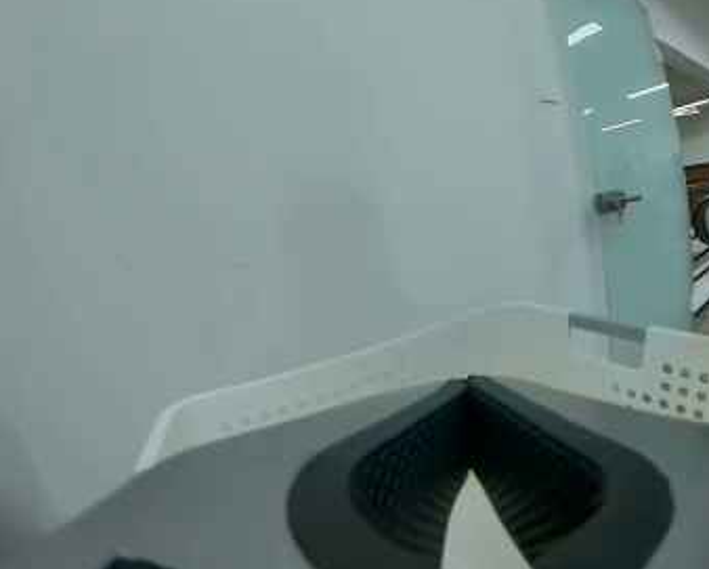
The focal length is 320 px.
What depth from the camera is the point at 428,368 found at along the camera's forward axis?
0.338 m

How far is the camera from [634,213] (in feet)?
3.167

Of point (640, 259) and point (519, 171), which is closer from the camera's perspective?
point (519, 171)

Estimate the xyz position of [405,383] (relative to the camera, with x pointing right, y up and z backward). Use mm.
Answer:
(50, -104, -333)

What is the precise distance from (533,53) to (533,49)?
0.74 inches

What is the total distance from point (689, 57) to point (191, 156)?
11.738 feet

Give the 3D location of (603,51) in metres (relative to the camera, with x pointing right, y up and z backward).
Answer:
(0.993, 0.986, -0.815)

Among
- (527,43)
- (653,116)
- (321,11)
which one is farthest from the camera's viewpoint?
(653,116)

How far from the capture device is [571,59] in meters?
0.807

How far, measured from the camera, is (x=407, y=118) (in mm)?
773

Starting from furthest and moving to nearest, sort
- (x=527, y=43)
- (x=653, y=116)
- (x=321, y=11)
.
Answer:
(x=653, y=116) → (x=527, y=43) → (x=321, y=11)

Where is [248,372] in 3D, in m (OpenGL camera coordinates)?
(-0.256, -0.210, -0.798)

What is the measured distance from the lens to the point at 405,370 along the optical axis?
332 mm

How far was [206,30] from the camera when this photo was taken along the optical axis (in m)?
0.646

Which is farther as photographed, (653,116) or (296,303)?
(653,116)

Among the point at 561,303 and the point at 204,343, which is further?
the point at 561,303

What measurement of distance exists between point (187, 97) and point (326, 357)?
69.7 cm

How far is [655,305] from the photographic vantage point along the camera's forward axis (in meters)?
1.069

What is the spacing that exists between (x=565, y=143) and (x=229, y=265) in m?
1.132

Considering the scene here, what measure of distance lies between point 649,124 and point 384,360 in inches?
64.41

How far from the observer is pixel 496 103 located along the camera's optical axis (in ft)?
2.665

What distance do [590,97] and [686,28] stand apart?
242.8 centimetres

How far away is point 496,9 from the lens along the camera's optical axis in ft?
2.462
